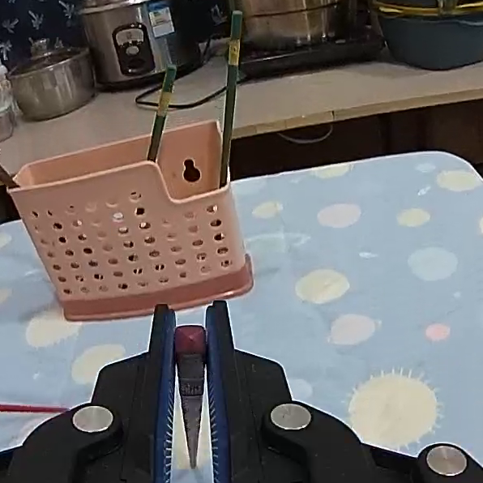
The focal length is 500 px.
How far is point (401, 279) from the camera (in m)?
0.404
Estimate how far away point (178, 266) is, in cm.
43.5
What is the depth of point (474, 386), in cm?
28.7
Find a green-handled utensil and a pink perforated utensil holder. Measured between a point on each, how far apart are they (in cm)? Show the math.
Green-handled utensil: pixel (155, 147), depth ≈ 38.6 cm
Pink perforated utensil holder: pixel (128, 235), depth ≈ 42.0 cm
Gap in the image plane ≈ 7.5 cm
Depth gap = 42.0 - 38.6 = 3.4 cm
Total distance = sqrt(gap in the image plane^2 + depth gap^2) = sqrt(7.5^2 + 3.4^2) = 8.2 cm
